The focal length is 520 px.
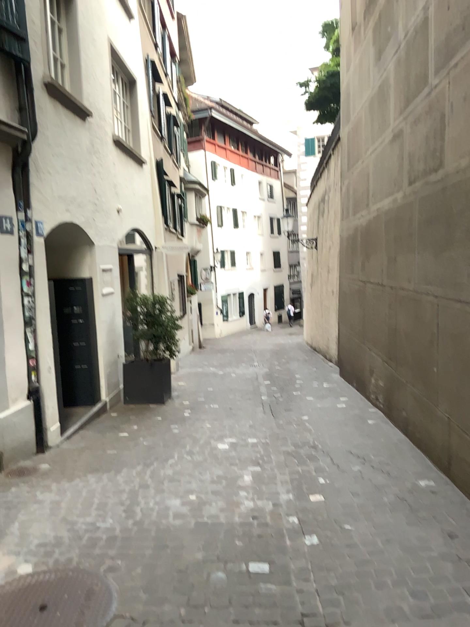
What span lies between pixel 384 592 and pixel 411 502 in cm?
114

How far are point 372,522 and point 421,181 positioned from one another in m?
2.75

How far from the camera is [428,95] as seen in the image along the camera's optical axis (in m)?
4.19

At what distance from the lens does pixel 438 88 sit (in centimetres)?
398

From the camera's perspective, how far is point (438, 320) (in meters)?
4.15

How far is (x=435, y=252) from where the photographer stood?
4148 millimetres

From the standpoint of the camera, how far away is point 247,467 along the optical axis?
4473 mm

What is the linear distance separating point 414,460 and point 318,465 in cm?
80

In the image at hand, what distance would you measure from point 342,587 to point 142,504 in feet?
5.38

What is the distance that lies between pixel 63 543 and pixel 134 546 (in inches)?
17.4

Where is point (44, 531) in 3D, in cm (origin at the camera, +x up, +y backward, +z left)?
(-141, -334, 123)

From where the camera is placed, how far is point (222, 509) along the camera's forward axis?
363 cm

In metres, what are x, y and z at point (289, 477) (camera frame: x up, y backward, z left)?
(-1.34, -4.22, -0.43)

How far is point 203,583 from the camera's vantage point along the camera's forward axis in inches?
107

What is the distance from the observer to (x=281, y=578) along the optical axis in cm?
275

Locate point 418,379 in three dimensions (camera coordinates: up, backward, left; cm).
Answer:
(-60, -464, -162)

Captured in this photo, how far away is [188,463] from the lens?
15.1 feet
